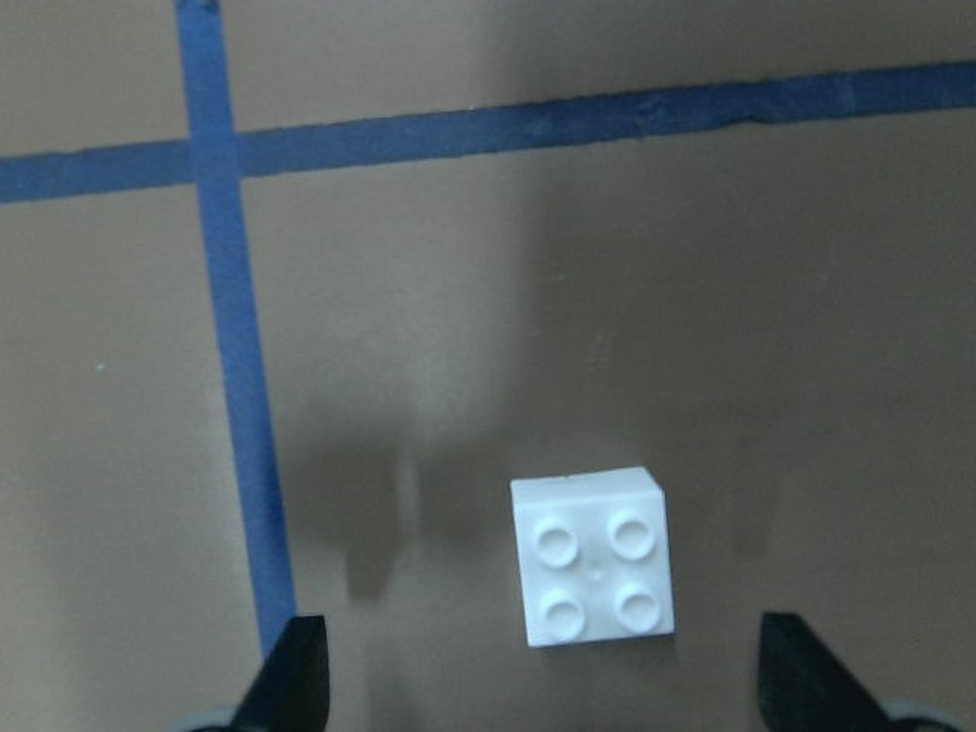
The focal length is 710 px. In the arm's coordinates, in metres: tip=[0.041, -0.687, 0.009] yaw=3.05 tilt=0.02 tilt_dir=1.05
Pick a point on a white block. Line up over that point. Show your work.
White block: at (590, 532)
Spot straight below the gripper: (546, 621)
Error right in the picture: about 0.009 m
Error up in the picture: about 0.023 m
Picture right, in the arm's axes = (cos(yaw), sin(yaw)) = (cos(3.05), sin(3.05)) = (-0.996, 0.091)
Picture up, in the arm's axes = (-sin(yaw), cos(yaw)) = (-0.091, -0.996)
Move = error right * picture right + error up * picture up = 0.009 * (-0.996, 0.091) + 0.023 * (-0.091, -0.996) = (-0.011, -0.022) m
Target = tip + move = (0.041, -0.687) + (-0.011, -0.022) = (0.030, -0.709) m
Length of the move = sqrt((-0.011)^2 + (-0.022)^2) = 0.025 m
Lined up before moving (within 0.02 m)? 0.025 >= 0.02, so no
